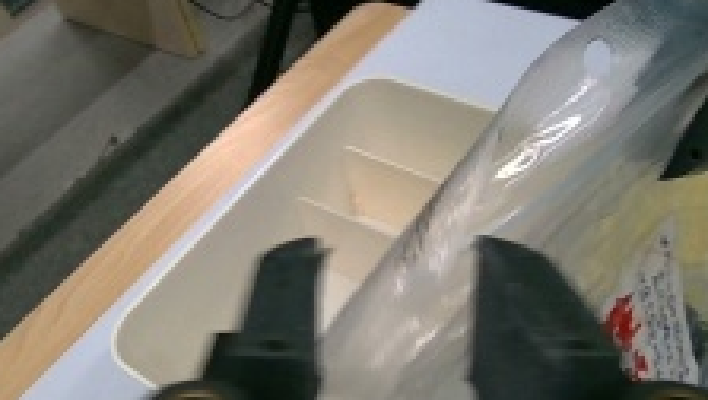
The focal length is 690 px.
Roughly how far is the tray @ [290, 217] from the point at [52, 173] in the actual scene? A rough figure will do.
about 1.3 metres
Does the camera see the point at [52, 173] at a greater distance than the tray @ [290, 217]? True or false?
true
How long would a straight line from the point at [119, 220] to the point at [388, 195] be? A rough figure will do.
about 1.1 metres
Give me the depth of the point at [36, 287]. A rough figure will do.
about 1.3 metres
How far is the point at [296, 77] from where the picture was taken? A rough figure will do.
about 0.6 metres
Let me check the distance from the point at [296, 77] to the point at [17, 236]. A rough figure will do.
about 1.0 metres
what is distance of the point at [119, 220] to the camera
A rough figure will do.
about 1.4 metres
